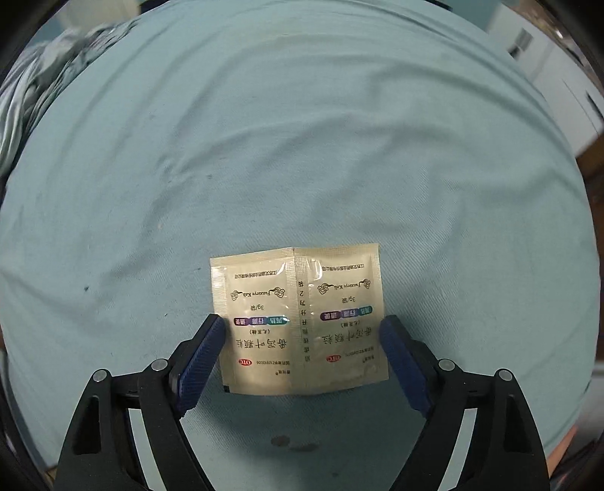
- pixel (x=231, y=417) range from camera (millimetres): 107
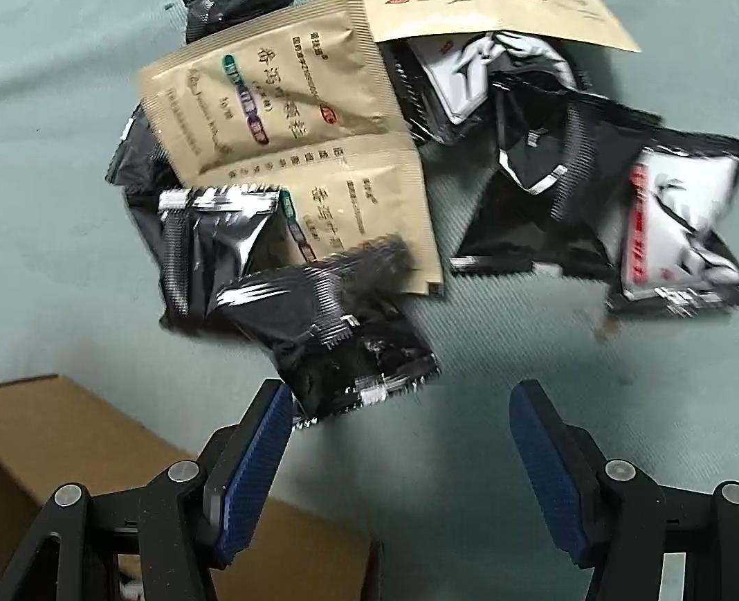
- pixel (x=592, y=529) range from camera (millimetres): 60
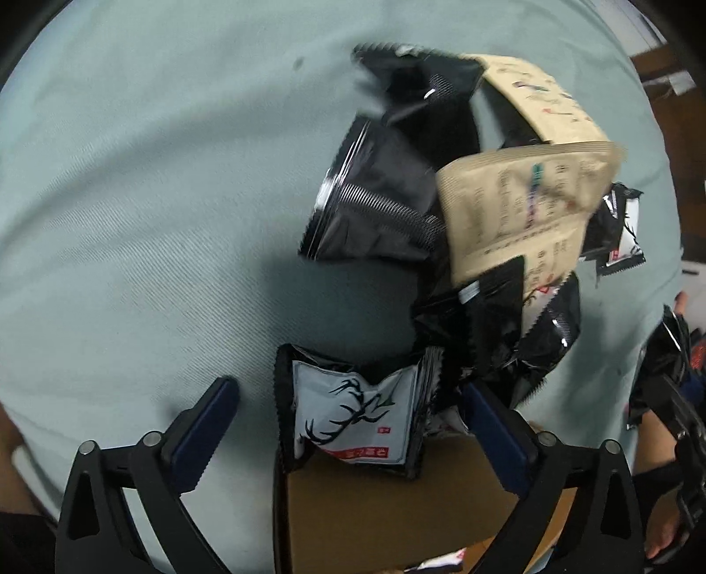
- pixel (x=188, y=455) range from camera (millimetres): 64
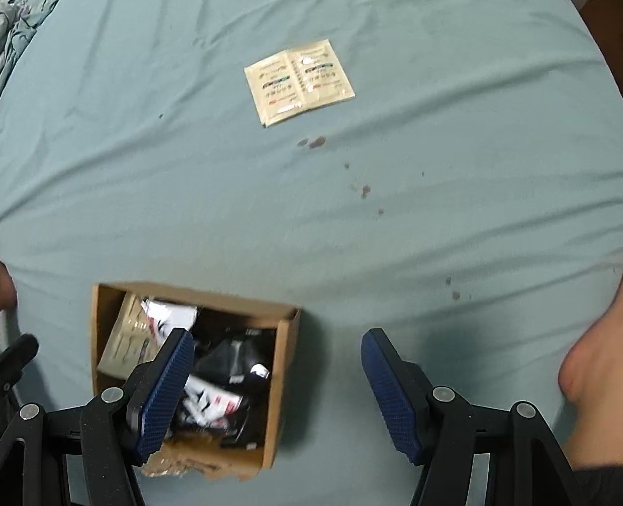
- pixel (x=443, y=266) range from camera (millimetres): 263
